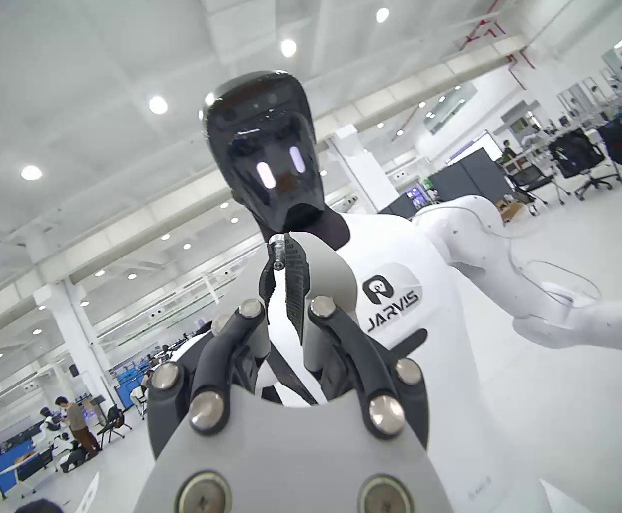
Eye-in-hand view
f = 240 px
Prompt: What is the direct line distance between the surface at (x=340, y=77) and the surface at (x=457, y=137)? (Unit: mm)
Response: about 3726 mm

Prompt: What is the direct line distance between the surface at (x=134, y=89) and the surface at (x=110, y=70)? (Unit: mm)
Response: about 347 mm

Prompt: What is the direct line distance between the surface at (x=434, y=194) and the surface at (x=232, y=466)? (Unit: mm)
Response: about 4804 mm

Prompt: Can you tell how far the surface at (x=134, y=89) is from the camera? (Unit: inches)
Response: about 116.4 in

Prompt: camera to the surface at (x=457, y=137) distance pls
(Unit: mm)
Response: about 6172 mm

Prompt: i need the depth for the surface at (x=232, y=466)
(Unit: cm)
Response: about 4.9 cm

